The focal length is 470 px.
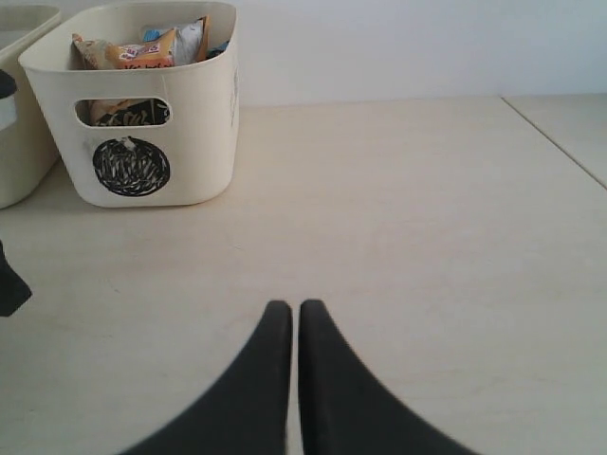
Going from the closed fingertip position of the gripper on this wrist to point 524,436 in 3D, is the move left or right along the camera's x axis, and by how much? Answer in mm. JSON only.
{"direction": "right", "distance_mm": 129}

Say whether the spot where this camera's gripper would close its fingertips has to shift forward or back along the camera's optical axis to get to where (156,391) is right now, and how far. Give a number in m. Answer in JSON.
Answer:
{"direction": "forward", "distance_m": 0.177}

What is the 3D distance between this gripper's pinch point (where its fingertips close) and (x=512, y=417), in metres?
0.225

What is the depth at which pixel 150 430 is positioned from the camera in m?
0.277

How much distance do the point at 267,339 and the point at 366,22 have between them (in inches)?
23.05

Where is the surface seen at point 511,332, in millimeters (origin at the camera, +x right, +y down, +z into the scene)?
(149, 88, 334)

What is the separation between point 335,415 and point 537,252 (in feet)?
1.273

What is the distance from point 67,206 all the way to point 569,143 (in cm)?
56.7

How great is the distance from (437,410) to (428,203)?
22.5 centimetres

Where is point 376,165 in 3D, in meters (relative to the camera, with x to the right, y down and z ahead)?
(0.084, -0.048, 0.528)

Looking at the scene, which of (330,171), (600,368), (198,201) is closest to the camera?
(600,368)

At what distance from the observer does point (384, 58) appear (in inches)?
25.14

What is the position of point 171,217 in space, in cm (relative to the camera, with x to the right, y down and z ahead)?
(-12.5, 0.9, 44.9)

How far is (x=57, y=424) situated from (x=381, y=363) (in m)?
0.203

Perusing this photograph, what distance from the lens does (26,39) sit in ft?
1.465

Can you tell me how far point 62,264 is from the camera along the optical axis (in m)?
0.396

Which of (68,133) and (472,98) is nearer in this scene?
(68,133)

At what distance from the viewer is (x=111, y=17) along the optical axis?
559mm

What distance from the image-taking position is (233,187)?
493mm

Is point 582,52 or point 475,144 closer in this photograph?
point 475,144

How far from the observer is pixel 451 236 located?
42.2 cm

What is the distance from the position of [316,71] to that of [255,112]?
3.95 inches

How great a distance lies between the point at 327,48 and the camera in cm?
62.4

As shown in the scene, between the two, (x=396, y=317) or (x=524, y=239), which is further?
(x=524, y=239)

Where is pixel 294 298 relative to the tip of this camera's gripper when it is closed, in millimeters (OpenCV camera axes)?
(-5, 38, 241)

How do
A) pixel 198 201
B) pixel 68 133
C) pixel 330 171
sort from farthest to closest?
pixel 330 171 → pixel 198 201 → pixel 68 133

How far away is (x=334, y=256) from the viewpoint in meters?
0.401
